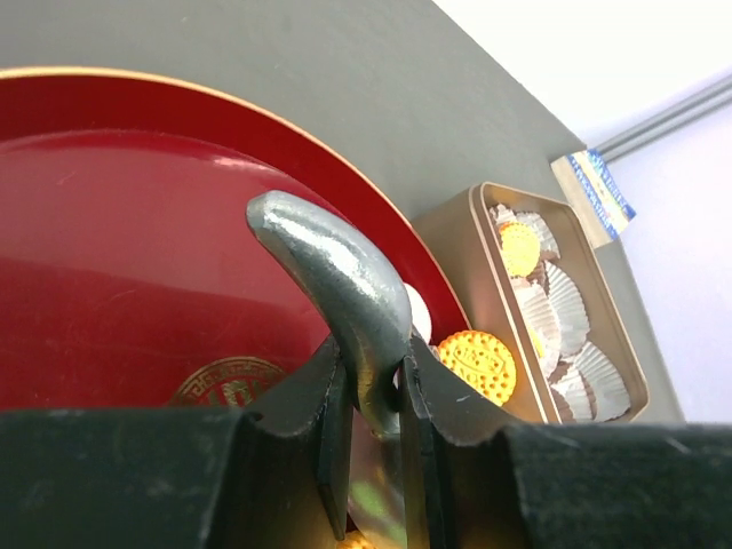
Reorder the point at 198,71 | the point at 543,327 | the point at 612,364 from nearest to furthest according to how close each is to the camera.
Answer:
the point at 198,71
the point at 543,327
the point at 612,364

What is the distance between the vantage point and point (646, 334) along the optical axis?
64.8 centimetres

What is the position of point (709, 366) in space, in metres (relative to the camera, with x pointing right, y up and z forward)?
(0.488, -0.132, 0.638)

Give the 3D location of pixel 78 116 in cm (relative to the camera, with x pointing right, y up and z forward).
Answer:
(-10.6, 5.7, 15.9)

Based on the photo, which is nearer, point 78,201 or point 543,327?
point 78,201

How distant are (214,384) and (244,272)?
0.175 feet

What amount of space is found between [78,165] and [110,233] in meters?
0.03

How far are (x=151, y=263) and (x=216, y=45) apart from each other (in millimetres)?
143

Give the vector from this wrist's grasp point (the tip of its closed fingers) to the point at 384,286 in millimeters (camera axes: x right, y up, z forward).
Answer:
(2, 17, -52)

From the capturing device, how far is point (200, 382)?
0.587ft

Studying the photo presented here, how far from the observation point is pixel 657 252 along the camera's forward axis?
72.3 cm

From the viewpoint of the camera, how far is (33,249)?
0.496 ft

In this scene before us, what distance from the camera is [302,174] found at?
0.23 meters

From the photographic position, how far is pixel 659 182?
0.74 metres

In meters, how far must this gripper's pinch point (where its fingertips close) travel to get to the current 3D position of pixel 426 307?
0.13

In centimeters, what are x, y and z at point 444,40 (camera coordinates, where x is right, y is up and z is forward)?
(8.2, 26.5, 50.2)

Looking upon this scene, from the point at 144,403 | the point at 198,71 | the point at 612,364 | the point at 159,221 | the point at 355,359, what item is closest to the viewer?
the point at 355,359

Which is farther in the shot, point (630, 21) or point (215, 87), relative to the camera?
point (630, 21)

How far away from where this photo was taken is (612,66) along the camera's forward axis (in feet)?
2.13

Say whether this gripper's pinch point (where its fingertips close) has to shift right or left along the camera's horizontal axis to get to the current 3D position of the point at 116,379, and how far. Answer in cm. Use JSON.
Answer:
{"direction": "left", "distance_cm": 9.2}

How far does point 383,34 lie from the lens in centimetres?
39.9

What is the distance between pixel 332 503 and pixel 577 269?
388 mm

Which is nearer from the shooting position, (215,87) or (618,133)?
(215,87)

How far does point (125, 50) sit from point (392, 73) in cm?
23.2

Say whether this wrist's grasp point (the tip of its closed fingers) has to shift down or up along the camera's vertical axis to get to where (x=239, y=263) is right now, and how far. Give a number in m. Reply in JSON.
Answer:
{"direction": "up", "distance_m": 0.025}

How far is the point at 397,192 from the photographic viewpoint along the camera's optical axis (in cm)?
32.3

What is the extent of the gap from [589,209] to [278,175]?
0.49m
